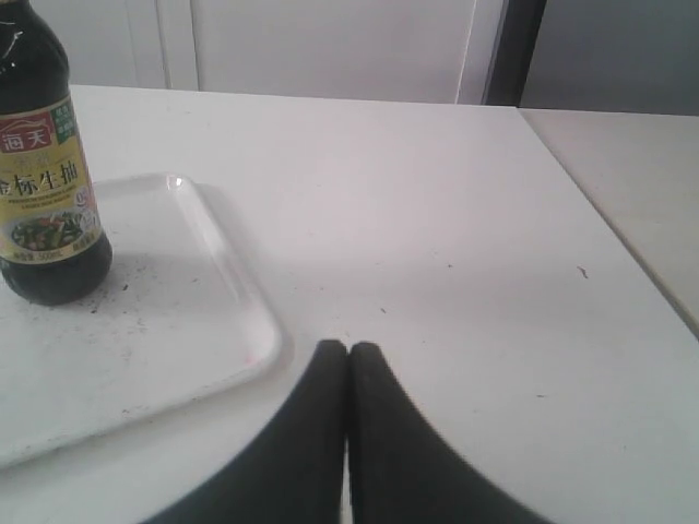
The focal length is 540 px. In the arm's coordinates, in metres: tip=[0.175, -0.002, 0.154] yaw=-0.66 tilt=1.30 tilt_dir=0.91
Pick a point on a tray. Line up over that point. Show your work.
Tray: at (165, 349)
Going straight down, the gripper lands: below the image
Offset right in the image ≈ -0.111 m
Offset up in the image ≈ 0.156 m
Image right, in the arm's axes = (cos(yaw), sin(yaw)) = (cos(-0.66), sin(-0.66)) = (0.790, -0.613)
Image up, in the arm's axes = (-sin(yaw), cos(yaw)) = (0.613, 0.790)
Move = offset right × image right + offset up × image up = -0.111 × (0.790, -0.613) + 0.156 × (0.613, 0.790) = (0.008, 0.191) m
Target = tip + move = (0.175, -0.002) + (0.008, 0.191) = (0.183, 0.189) m
Length of the move = √(0.008² + 0.191²) = 0.191 m
Already lined up (within 0.02 m)? 0.191 ≥ 0.02, so no
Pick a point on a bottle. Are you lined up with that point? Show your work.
Bottle: at (44, 209)
Going straight down, the gripper lands: below the image
Offset right in the image ≈ -0.180 m
Offset up in the image ≈ 0.196 m
Image right, in the arm's axes = (cos(yaw), sin(yaw)) = (cos(-0.66), sin(-0.66)) = (0.790, -0.613)
Image up, in the arm's axes = (-sin(yaw), cos(yaw)) = (0.613, 0.790)
Move = offset right × image right + offset up × image up = -0.180 × (0.790, -0.613) + 0.196 × (0.613, 0.790) = (-0.022, 0.265) m
Target = tip + move = (0.175, -0.002) + (-0.022, 0.265) = (0.153, 0.263) m
Length of the move = √((-0.022)² + 0.265²) = 0.266 m
Lined up (within 0.02 m)? 0.266 ≥ 0.02, so no
